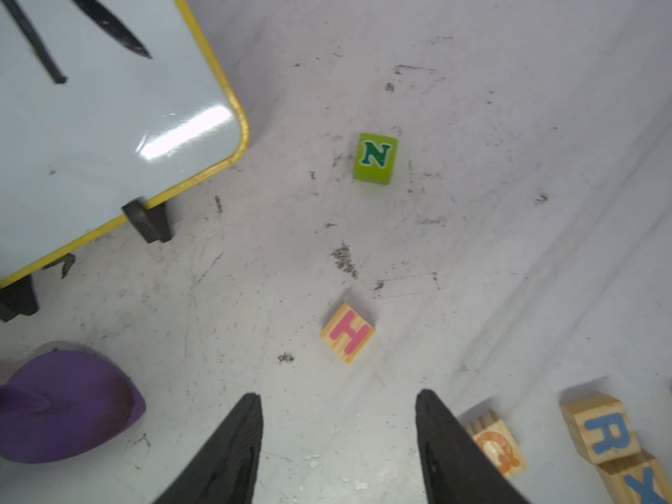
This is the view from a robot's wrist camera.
<question>Give the depth of the point at [472, 173] relative to the camera. Report lengths in m. Tell me briefly.</question>
<answer>0.220 m or so.</answer>
<question>Give the depth of the point at [158, 316] relative to the camera. Report lengths in m. Tell me briefly.</question>
<answer>0.238 m or so.</answer>
<question>Give the depth of the point at [186, 363] relative to the camera. Report lengths in m. Tell me briefly.</question>
<answer>0.230 m or so.</answer>
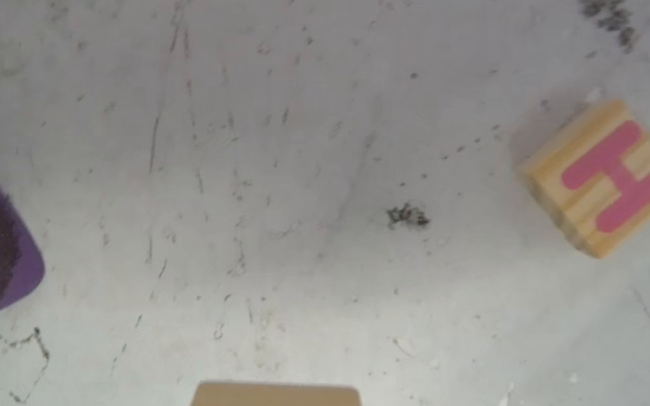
<question>Give the depth of the point at [65, 23] relative to the camera. Report lengths in m. Tell me briefly.</question>
<answer>0.162 m or so.</answer>
<question>Give the depth of the point at [328, 163] relative to the camera. Report lengths in m. Tell me briefly.</question>
<answer>0.164 m or so.</answer>
<question>Give the depth of the point at [136, 168] relative to the camera. Report lengths in m. Tell me briefly.</question>
<answer>0.165 m or so.</answer>
